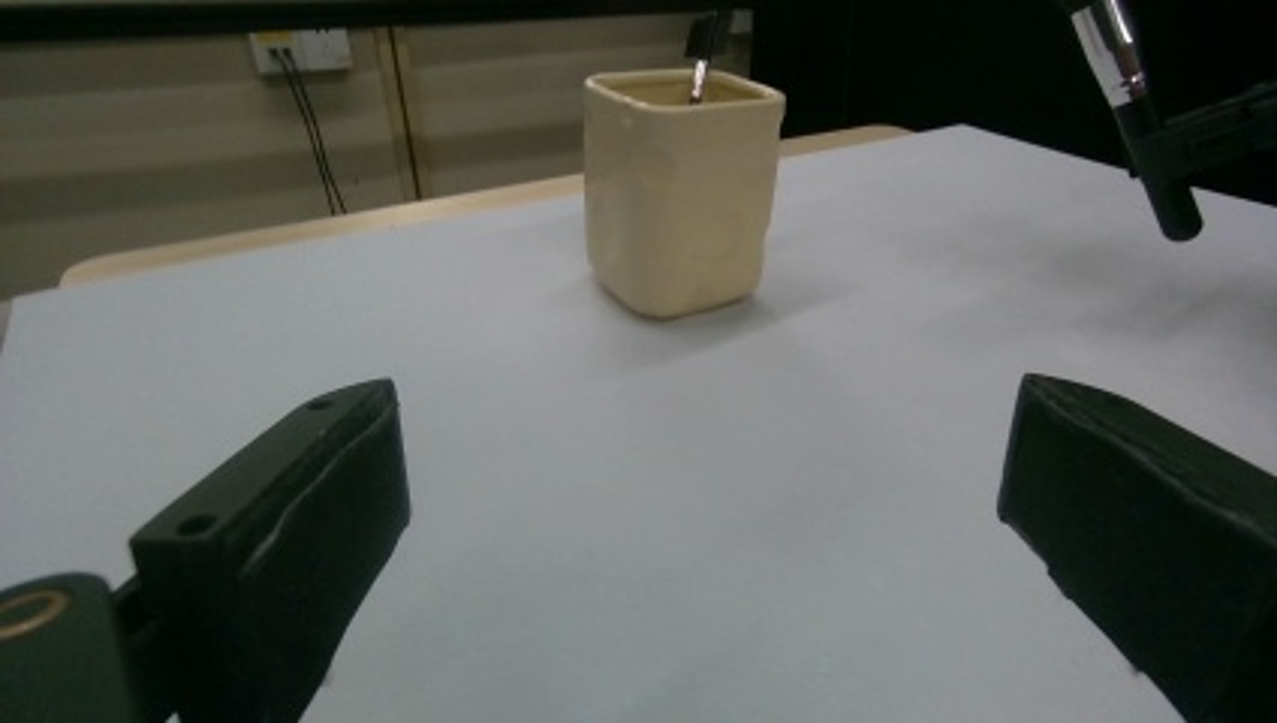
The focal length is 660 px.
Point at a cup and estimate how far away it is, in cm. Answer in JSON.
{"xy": [685, 188], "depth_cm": 29.9}
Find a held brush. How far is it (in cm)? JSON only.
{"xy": [1139, 115], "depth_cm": 31.7}
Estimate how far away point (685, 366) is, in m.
0.312
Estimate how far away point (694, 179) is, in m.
0.299
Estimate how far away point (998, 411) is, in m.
0.288
